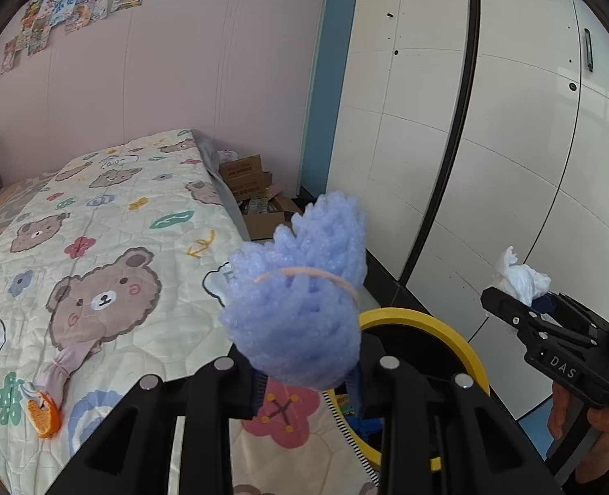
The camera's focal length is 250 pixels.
Operator: Now determine: the bear-print quilt seen at (100,241) or the blue foam wad seen at (301,303), which is farther from the camera?
Robot: the bear-print quilt
Operator: The yellow-rimmed bin seen at (432,323): more than 800 millimetres from the lens or not? (yes/no)
Robot: no
Operator: Along the viewing direction, how far away is the point at (401,269)?
Robot: 1000 millimetres
